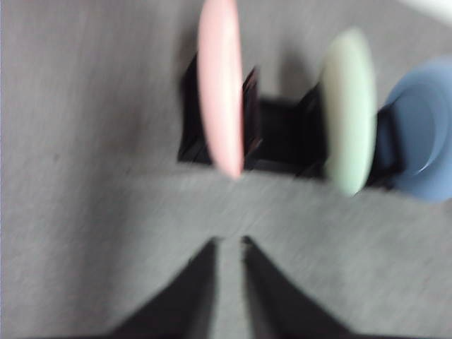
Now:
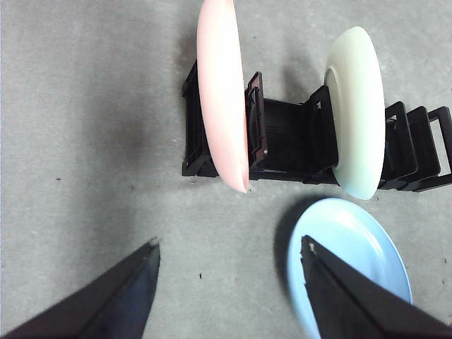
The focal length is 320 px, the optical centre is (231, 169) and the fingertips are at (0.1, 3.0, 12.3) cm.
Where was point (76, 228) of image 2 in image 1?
[71, 204]
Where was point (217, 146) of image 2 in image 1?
[212, 134]
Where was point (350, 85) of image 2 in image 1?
[343, 85]
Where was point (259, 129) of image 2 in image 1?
[254, 121]
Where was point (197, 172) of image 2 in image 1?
[193, 159]
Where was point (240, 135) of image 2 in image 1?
[236, 125]
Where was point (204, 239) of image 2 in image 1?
[196, 223]
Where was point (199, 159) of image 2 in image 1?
[195, 146]
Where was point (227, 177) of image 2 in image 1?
[221, 164]
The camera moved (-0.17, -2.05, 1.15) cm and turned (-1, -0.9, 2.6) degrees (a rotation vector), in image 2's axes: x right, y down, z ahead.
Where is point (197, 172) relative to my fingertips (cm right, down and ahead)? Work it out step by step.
In image 1: (193, 159)
Lens distortion: small
Without the rotation = (193, 159) rotated by (1, 0.9, -2.6) degrees = (198, 155)
Parallax in y = 155 - 172 = -17 px
Pixels from centre = 155 - 169 = -14 px
Depth = (focal length × move down - pixels from centre × move ahead) / parallax = (320 × (-2.05) - (-14) × 1.15) / (-17) = (-656 - (-16.1)) / (-17) = -639.9 / (-17) = 37.6 cm
Right of the camera = (x - centre x) × depth / focal length = (197 - 231) × 37.6 / 320 = -4.0 cm
Down from the camera = (y - centre y) × depth / focal length = (172 - 169) × 37.6 / 320 = 0.4 cm
Offset = (right, down, depth) - fingertips = (-4.0, 0.4, 37.6) - (0.1, 3.0, 12.3) = (-4.1, -2.6, 25.3) cm
If I closed now, would that point be between the fingertips? no
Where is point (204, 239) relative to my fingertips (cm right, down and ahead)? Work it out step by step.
In image 1: (196, 223)
Lens distortion: small
Without the rotation = (196, 223) rotated by (1, 0.9, -2.6) degrees = (204, 219)
Parallax in y = 219 - 239 = -20 px
Pixels from centre = 219 - 169 = 50 px
Depth = (focal length × move down - pixels from centre × move ahead) / parallax = (320 × (-2.05) - 50 × 1.15) / (-20) = (-656 - 57.5) / (-20) = -713.5 / (-20) = 35.7 cm
Right of the camera = (x - centre x) × depth / focal length = (204 - 231) × 35.7 / 320 = -3.0 cm
Down from the camera = (y - centre y) × depth / focal length = (239 - 169) × 35.7 / 320 = 7.8 cm
Offset = (right, down, depth) - fingertips = (-3.0, 7.8, 35.7) - (0.1, 3.0, 12.3) = (-3.1, 4.8, 23.4) cm
If I closed now, would that point be between the fingertips? no
